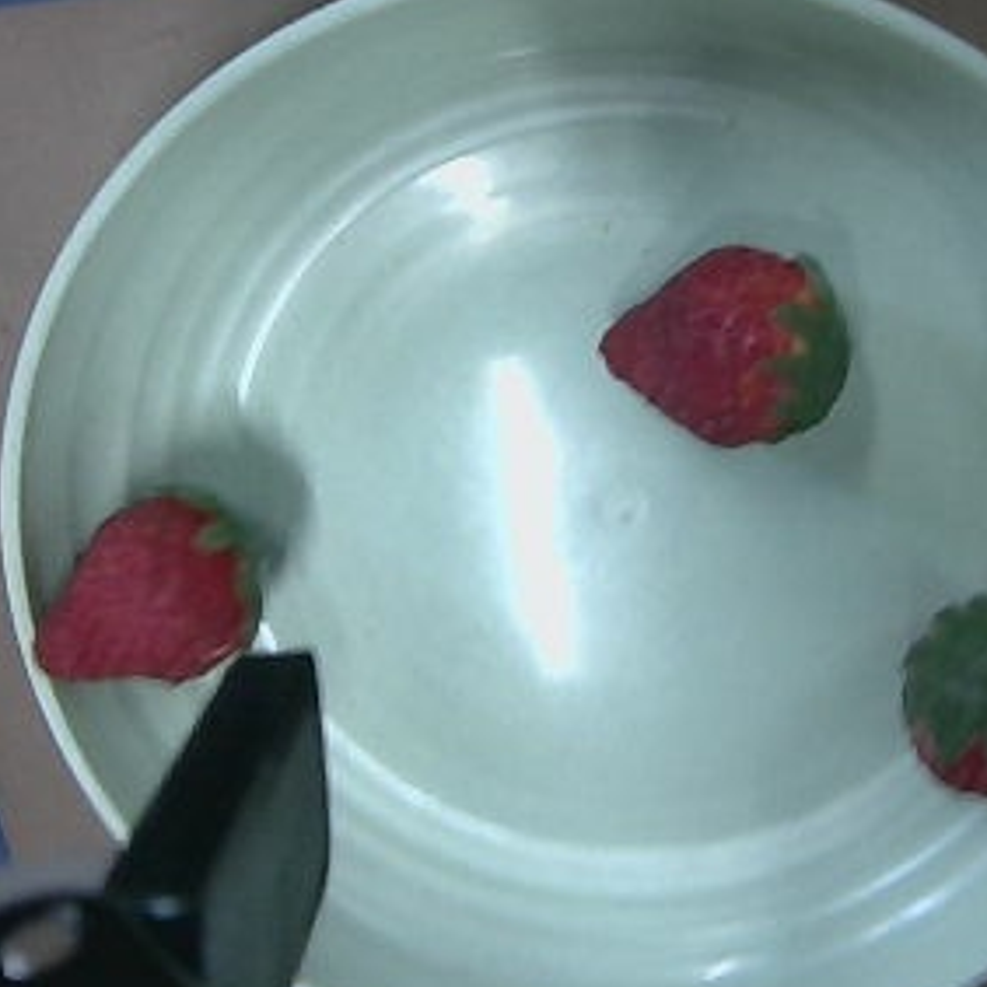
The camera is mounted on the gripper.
the strawberry located at [740, 348] measured width	0.032 m
sensor-to-strawberry located at [740, 348] distance	0.244 m
